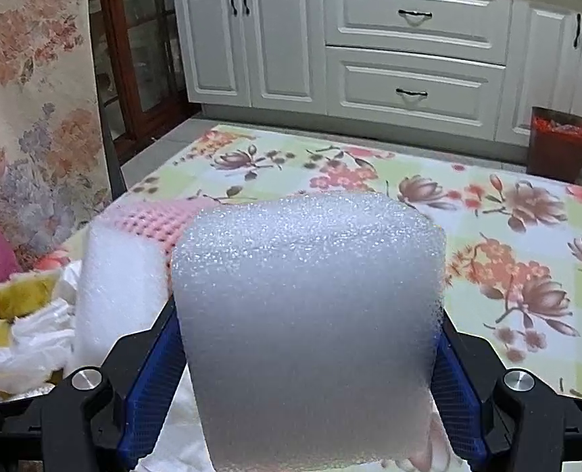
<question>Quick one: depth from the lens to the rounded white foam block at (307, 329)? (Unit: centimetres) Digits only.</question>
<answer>8.8</answer>
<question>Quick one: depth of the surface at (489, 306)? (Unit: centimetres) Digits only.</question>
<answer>28.8</answer>
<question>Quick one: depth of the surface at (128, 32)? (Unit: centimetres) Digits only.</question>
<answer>177.7</answer>
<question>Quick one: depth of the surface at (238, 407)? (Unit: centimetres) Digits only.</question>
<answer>9.3</answer>
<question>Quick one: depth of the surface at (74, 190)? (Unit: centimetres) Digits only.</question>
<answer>66.4</answer>
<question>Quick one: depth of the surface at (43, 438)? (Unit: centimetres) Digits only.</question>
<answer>5.8</answer>
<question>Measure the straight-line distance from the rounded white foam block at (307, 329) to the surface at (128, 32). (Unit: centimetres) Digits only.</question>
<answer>213.6</answer>
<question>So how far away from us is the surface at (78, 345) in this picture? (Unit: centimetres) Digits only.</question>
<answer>20.5</answer>
